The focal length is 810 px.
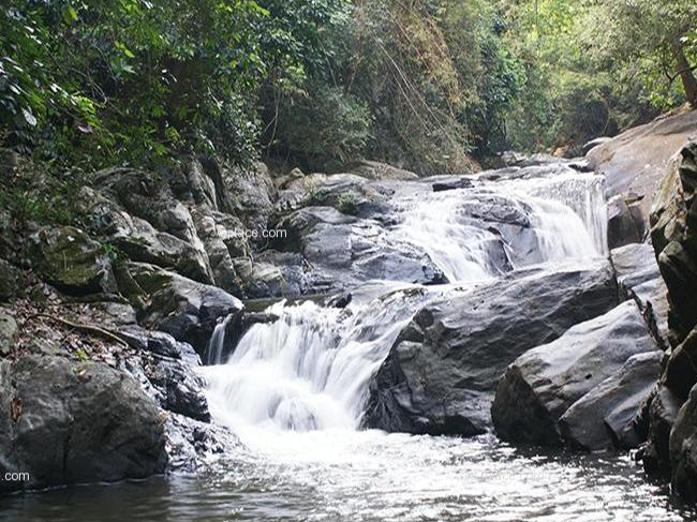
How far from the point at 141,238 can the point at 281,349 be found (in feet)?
10.3

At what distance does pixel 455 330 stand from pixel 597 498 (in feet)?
15.1

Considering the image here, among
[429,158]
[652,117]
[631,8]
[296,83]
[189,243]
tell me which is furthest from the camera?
[652,117]

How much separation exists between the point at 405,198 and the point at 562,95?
51.3 ft

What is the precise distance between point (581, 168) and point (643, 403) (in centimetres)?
1548

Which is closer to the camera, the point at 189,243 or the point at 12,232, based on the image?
the point at 12,232

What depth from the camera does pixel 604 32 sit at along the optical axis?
18.8 meters

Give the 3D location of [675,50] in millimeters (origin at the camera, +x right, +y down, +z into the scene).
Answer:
(7205, -4639, 17710)

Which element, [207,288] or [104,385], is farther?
[207,288]

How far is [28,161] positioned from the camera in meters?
11.0

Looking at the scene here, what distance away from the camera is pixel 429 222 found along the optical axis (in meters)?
18.8

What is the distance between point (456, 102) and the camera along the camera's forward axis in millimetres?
22954

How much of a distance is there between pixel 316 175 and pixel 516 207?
6422 mm

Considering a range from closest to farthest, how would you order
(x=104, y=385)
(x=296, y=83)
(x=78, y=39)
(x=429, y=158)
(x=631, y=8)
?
(x=104, y=385), (x=78, y=39), (x=631, y=8), (x=296, y=83), (x=429, y=158)

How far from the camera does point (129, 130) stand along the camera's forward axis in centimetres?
1077

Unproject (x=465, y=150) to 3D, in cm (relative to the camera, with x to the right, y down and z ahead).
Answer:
(400, -376, 2754)

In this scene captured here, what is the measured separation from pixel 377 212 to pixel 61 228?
31.8 feet

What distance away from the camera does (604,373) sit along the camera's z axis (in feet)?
26.9

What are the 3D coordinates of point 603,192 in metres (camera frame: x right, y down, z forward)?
(5.76, -1.55, 18.19)

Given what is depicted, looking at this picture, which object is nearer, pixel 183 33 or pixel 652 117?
pixel 183 33

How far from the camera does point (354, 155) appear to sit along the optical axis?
25503 mm

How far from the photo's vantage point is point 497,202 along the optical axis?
749 inches

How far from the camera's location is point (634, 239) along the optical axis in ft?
52.4
